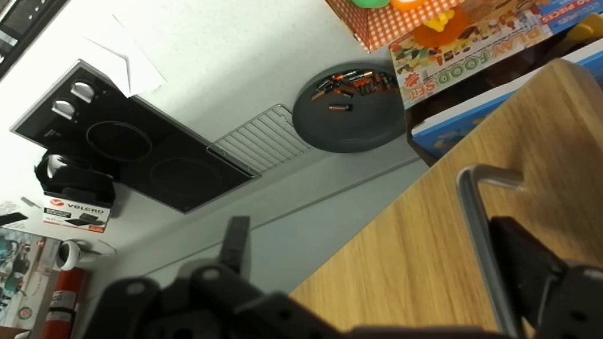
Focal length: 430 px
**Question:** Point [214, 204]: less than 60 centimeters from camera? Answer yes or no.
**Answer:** No

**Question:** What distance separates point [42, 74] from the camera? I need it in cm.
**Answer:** 87 centimeters

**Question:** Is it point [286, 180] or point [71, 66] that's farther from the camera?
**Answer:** Point [286, 180]

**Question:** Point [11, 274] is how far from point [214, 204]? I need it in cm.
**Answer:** 72 centimeters

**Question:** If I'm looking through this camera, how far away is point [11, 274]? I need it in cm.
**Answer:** 136 centimeters

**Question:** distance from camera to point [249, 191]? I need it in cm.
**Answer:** 124 centimeters

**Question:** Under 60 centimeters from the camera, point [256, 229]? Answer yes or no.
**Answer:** No

